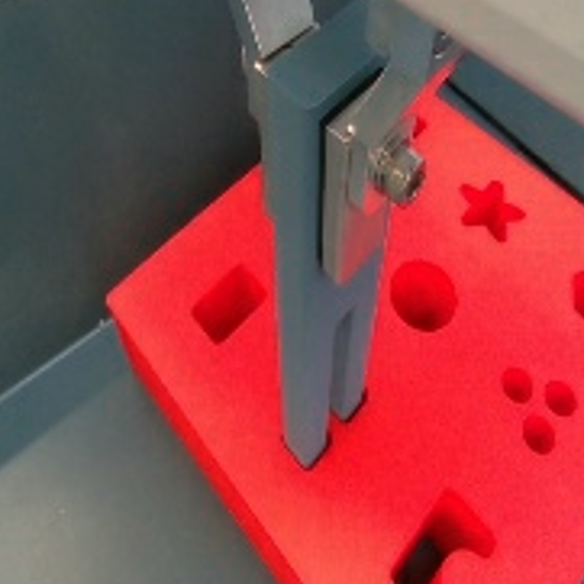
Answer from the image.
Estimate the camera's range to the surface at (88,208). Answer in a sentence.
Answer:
The surface at (88,208) has a depth from the camera of 284 millimetres.
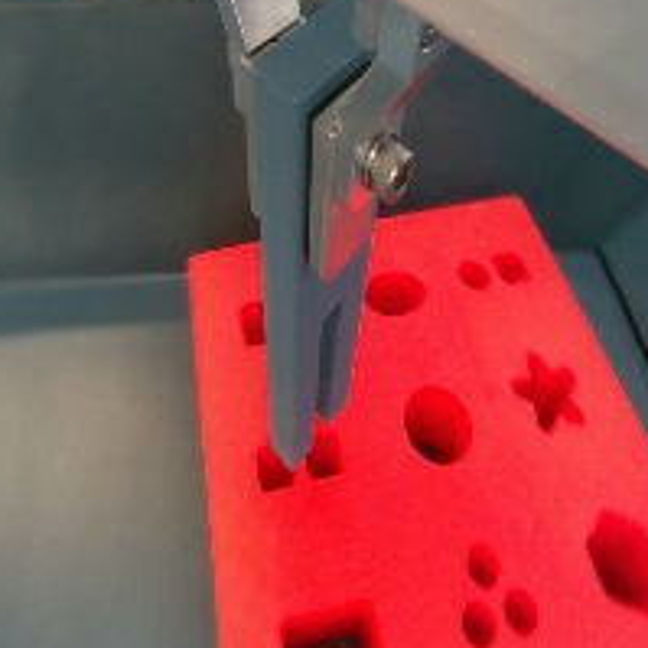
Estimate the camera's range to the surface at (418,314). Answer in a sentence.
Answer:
The surface at (418,314) has a depth from the camera of 306 millimetres.
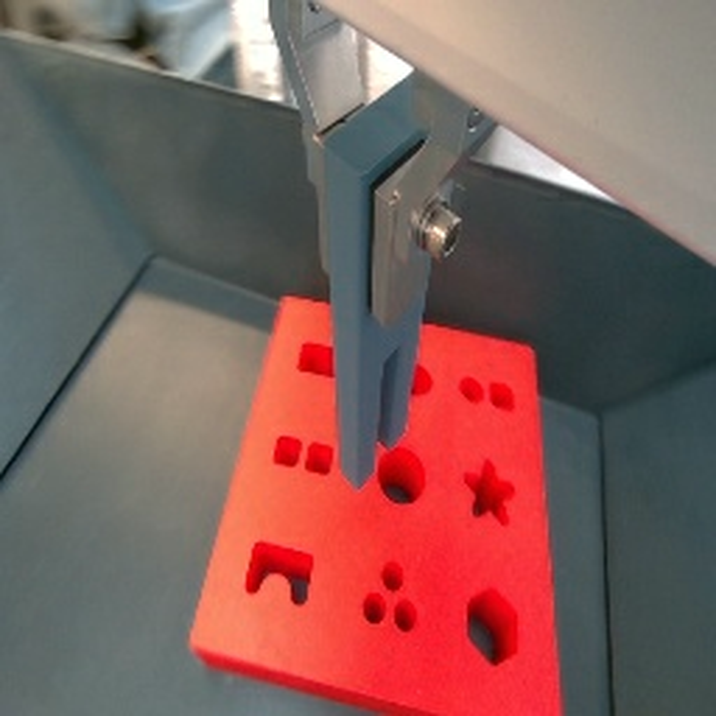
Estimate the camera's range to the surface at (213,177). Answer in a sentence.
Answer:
The surface at (213,177) has a depth from the camera of 413 millimetres.
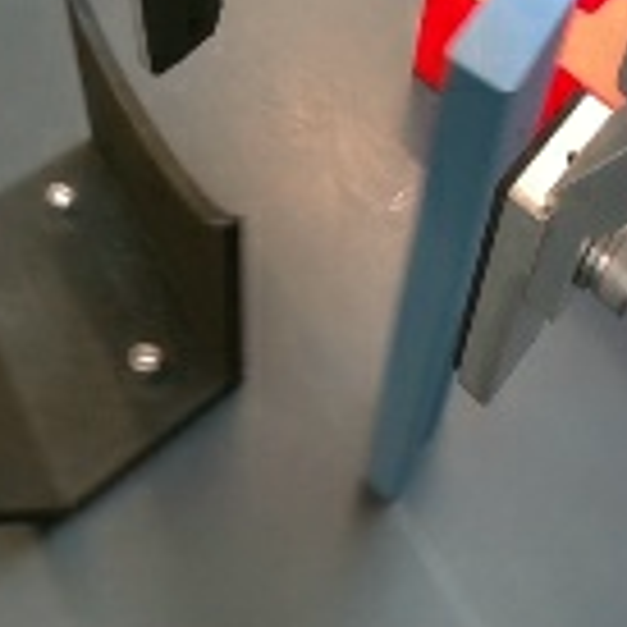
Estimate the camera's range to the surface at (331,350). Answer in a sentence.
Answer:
The surface at (331,350) has a depth from the camera of 295 millimetres.
